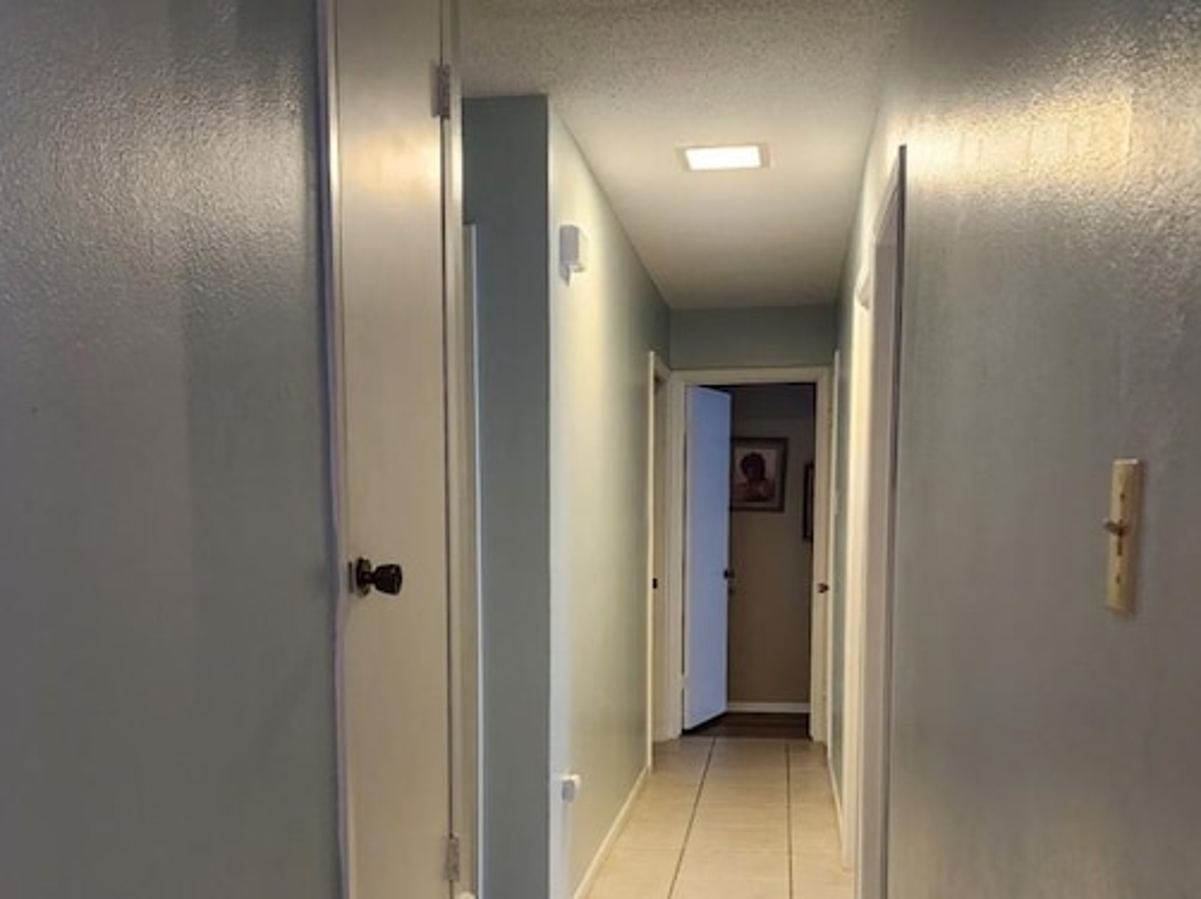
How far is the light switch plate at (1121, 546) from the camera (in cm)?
86.9
